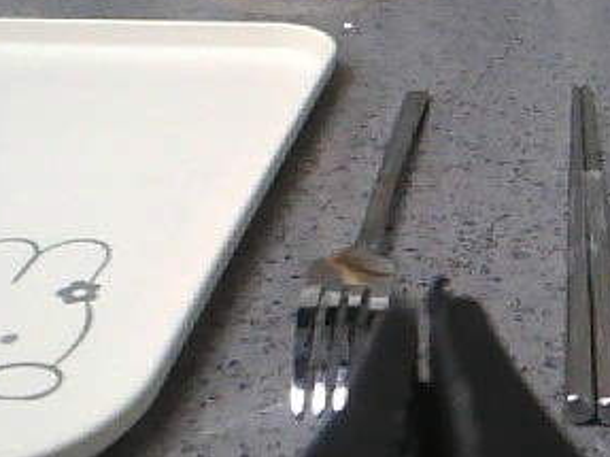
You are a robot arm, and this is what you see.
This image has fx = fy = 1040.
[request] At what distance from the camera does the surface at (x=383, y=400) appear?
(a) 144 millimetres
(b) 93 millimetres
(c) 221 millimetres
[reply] (b) 93 millimetres
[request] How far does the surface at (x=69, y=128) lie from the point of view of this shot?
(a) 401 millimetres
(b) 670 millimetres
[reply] (a) 401 millimetres
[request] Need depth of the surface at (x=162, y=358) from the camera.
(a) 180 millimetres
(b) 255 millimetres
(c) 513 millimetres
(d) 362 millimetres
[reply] (b) 255 millimetres
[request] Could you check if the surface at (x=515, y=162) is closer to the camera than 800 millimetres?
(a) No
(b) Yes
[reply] (b) Yes
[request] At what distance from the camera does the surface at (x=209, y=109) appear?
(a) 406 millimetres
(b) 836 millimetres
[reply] (a) 406 millimetres
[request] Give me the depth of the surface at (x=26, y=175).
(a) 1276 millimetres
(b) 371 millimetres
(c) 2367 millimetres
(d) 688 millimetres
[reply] (b) 371 millimetres
